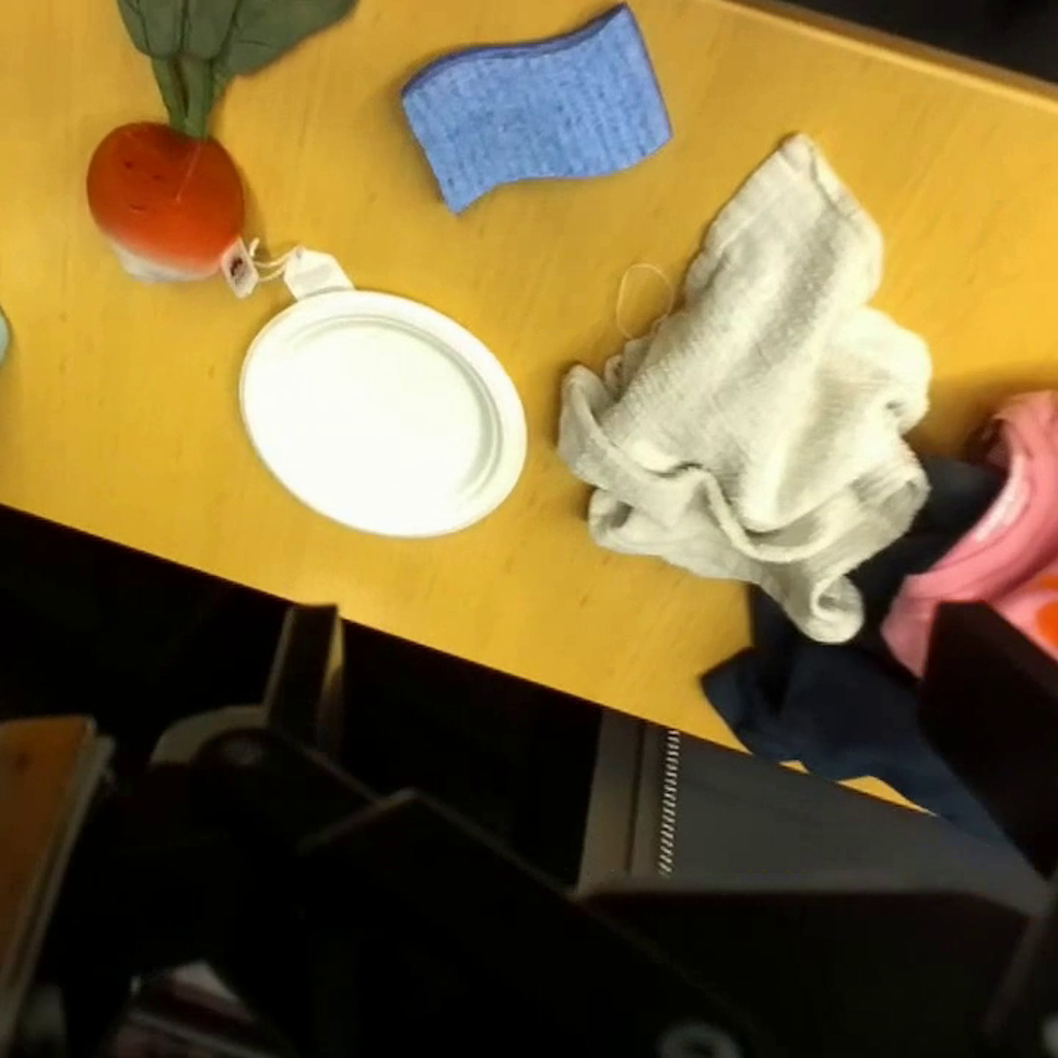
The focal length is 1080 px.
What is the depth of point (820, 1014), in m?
0.08
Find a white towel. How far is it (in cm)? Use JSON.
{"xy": [731, 435], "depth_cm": 50.9}
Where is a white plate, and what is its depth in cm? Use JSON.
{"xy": [384, 413], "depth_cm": 63.4}
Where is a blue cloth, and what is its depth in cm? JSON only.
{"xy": [528, 112], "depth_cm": 48.2}
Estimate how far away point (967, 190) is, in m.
0.47
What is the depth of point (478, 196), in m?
0.53
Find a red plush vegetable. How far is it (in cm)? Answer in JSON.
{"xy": [162, 174], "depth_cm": 51.8}
